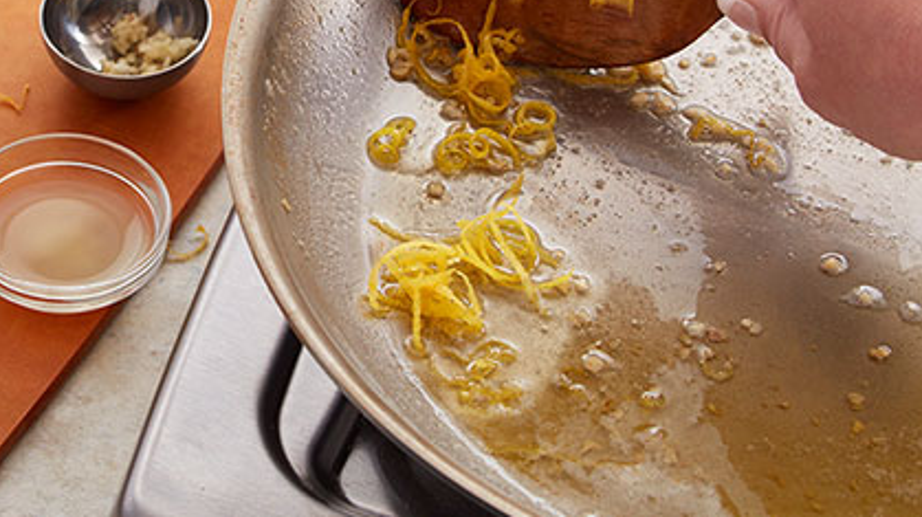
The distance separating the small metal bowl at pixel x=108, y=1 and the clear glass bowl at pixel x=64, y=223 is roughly 10.6 cm.
